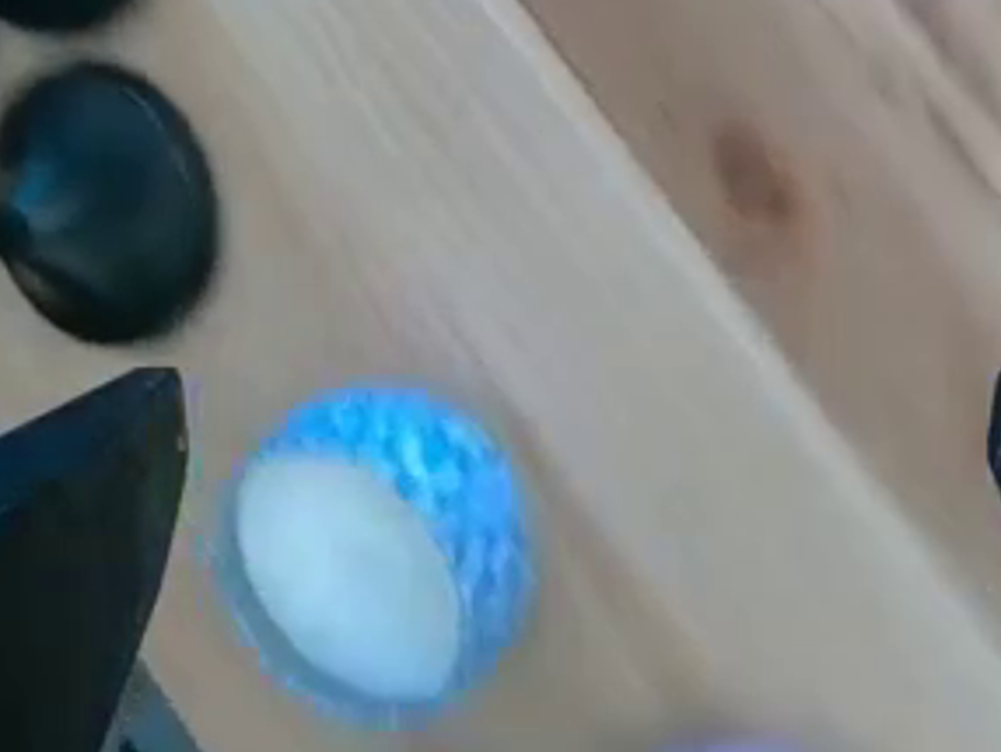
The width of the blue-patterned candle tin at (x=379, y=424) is 62 mm.
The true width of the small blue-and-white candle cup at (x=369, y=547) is 62 mm.
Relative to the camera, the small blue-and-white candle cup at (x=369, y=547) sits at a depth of 215 mm.
